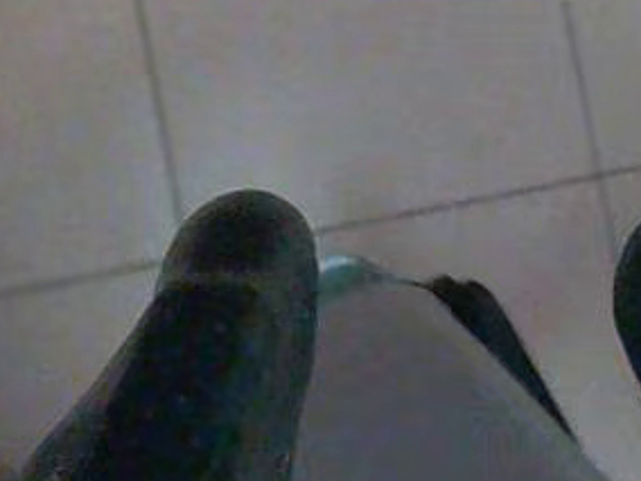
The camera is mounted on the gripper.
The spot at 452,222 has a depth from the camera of 62.2 cm.
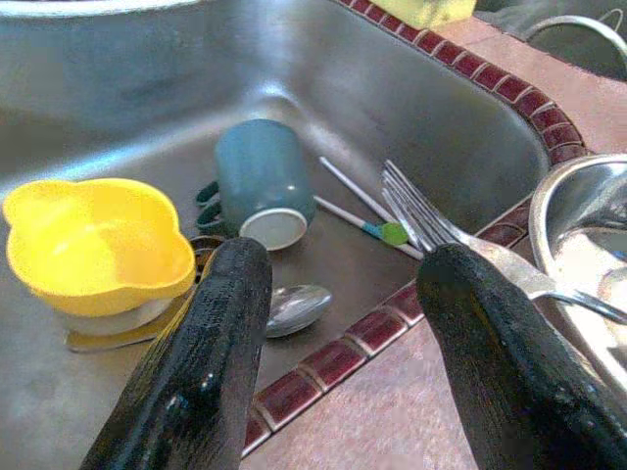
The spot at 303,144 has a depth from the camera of 43.8 cm.
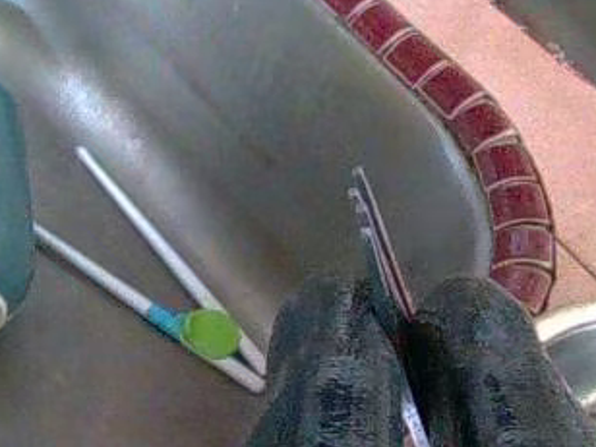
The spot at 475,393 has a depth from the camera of 7.2 cm.
